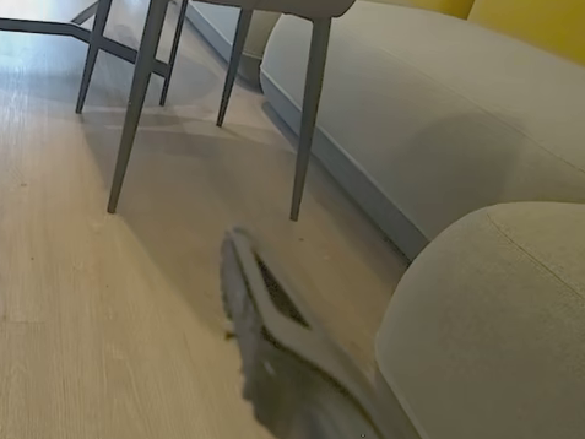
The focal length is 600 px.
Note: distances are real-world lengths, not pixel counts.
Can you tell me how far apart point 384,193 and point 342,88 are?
298 millimetres

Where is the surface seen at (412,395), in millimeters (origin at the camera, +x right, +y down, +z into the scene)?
(124, 191, 731)

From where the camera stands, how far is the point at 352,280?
116.2 cm

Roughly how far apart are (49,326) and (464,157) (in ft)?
2.367

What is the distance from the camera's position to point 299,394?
0.275 feet

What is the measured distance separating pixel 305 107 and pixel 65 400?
0.753 meters

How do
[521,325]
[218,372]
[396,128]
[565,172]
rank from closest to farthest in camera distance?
[521,325] → [218,372] → [565,172] → [396,128]

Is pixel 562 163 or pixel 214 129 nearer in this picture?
pixel 562 163

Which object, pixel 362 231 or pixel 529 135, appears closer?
pixel 529 135

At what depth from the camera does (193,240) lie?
1.114 meters

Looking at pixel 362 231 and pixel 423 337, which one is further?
pixel 362 231

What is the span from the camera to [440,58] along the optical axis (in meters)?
1.301

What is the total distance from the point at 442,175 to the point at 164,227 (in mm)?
491

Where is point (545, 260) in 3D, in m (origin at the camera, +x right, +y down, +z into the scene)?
(0.224, 0.036, 0.640)

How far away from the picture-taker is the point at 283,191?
1.399 m

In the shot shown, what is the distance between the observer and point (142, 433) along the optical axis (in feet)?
2.352

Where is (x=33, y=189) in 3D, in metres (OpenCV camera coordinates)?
(-0.496, -0.056, 1.096)

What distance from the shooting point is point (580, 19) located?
174.7 centimetres

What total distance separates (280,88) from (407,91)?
559 mm

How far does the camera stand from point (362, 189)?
1.357 m

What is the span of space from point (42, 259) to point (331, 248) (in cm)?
56.8

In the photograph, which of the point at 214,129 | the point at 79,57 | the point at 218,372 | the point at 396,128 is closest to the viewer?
the point at 218,372

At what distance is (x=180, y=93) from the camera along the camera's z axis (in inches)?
69.61
